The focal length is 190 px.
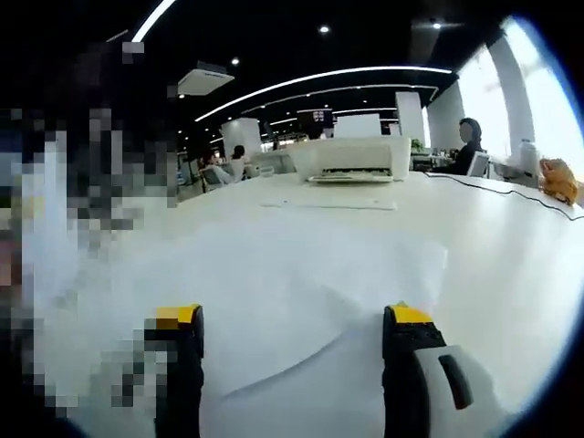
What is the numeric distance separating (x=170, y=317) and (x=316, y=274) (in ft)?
0.426

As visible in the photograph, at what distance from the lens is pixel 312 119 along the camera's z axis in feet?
9.223

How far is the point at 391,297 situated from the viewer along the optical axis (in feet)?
0.414

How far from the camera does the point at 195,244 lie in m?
0.274

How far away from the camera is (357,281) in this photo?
0.154 m

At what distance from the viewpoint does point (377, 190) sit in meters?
0.458

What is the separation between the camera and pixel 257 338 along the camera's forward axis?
10.8 cm

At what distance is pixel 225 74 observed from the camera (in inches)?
94.20

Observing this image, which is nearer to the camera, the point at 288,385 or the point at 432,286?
the point at 288,385

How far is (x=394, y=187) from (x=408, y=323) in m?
0.475

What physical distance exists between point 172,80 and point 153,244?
3.497 metres

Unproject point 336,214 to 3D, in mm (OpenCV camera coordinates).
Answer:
(73, -12, 320)

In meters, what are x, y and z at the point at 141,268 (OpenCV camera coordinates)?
(-0.217, 0.067, 0.206)

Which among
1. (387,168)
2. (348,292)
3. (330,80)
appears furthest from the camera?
(330,80)

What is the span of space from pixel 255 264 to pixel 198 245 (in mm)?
120

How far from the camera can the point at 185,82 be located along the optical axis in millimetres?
2147

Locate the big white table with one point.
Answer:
(511, 255)

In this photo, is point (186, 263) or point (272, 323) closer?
point (272, 323)
